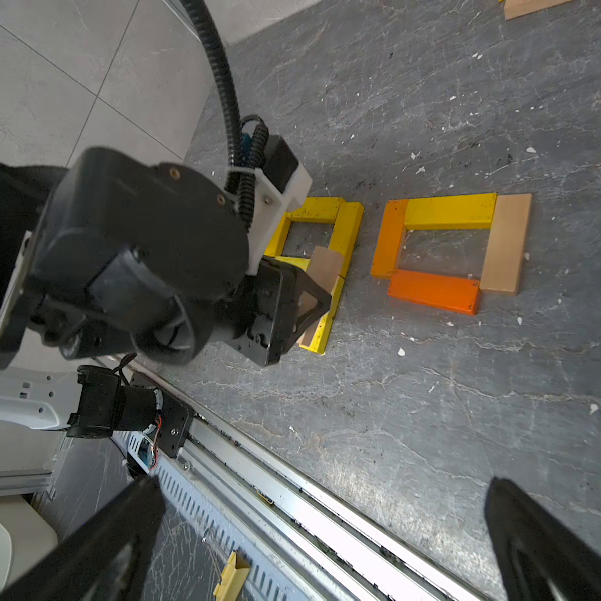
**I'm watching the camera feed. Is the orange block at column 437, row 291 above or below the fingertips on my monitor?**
In the image, the orange block at column 437, row 291 is above the fingertips.

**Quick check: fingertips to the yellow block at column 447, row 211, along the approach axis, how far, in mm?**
Projected onto the approach axis, the distance from the fingertips to the yellow block at column 447, row 211 comes to 288 millimetres.

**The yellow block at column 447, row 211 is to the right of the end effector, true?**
Yes.

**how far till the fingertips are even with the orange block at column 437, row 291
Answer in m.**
The fingertips would draw level with the orange block at column 437, row 291 after a forward move of 0.238 metres.

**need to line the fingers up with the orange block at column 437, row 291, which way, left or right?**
To grasp the orange block at column 437, row 291, the jaws have to slide right.

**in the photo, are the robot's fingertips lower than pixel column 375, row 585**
No.

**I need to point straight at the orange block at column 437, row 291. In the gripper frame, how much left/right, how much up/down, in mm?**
To line the gripper up with the orange block at column 437, row 291 in its own frame, it should move 105 millimetres right and 52 millimetres down.

